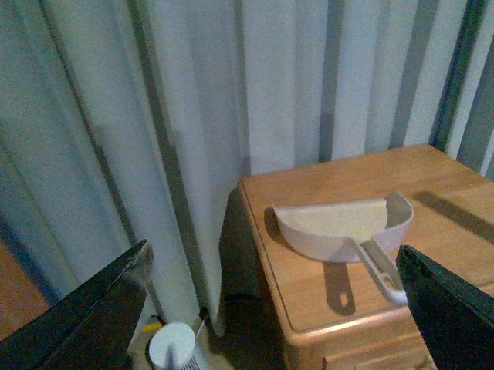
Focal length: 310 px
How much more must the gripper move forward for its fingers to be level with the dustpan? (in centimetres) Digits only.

25.0

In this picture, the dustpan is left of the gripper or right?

right

